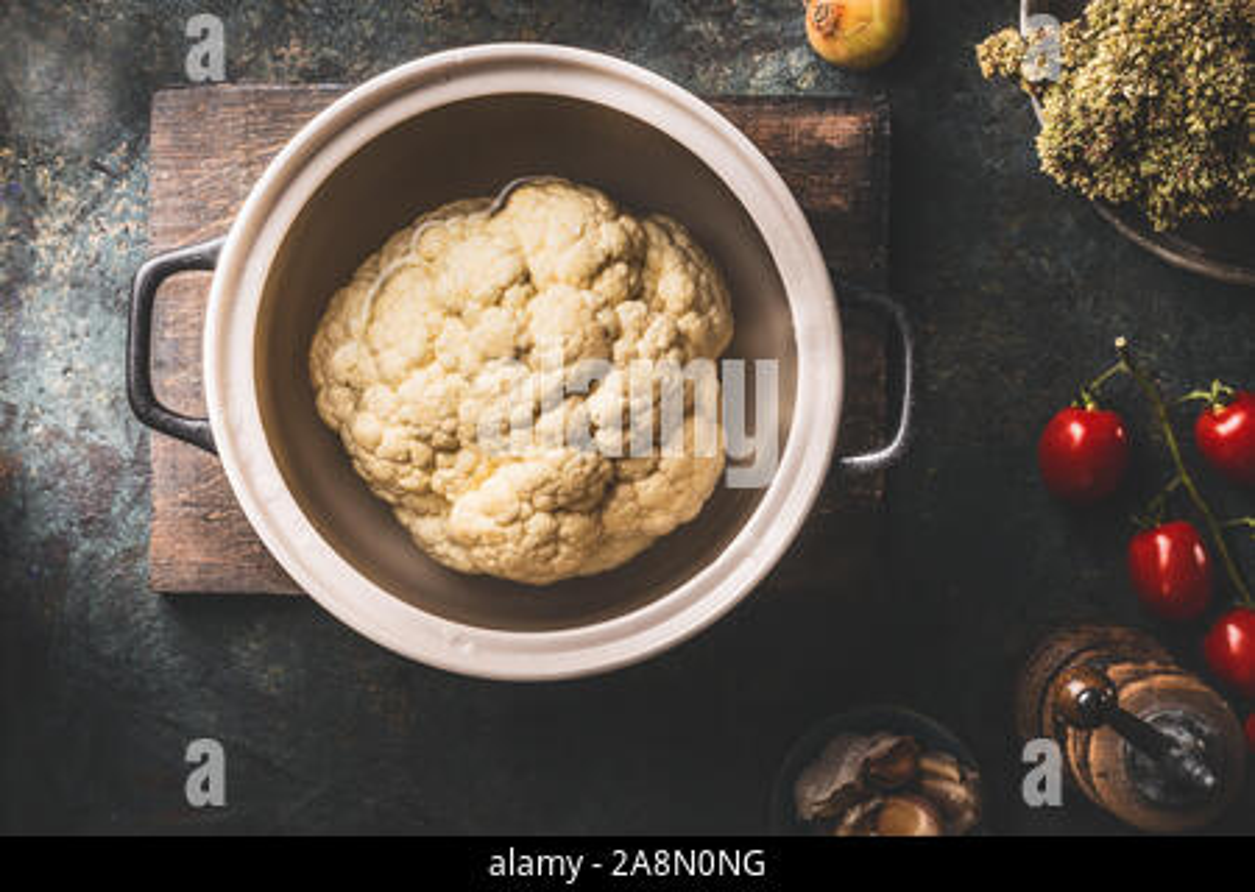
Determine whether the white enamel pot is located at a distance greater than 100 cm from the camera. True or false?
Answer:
false
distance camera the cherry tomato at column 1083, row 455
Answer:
60.0 cm
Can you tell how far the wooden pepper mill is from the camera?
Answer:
55.7 cm
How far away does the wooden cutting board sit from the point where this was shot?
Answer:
58.1 cm
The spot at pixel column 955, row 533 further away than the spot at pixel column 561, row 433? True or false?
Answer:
true
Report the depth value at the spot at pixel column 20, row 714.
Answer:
64.6 cm
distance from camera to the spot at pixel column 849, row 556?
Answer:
59.0 cm
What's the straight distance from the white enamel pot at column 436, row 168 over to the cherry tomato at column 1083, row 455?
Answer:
28.8 cm
